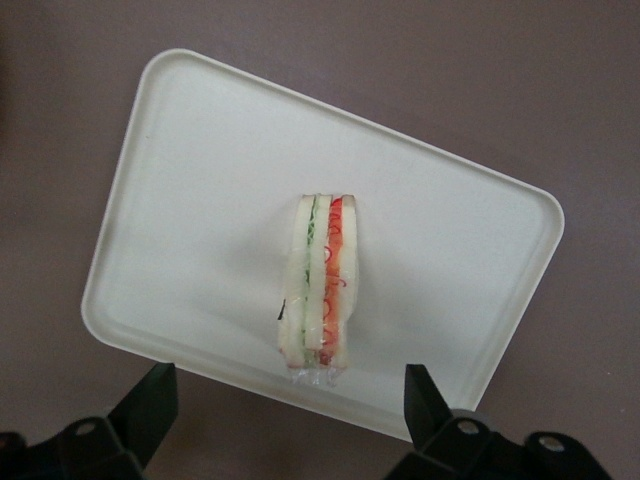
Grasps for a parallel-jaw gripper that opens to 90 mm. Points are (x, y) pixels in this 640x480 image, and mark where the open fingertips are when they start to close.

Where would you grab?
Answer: [[271, 302], [360, 319]]

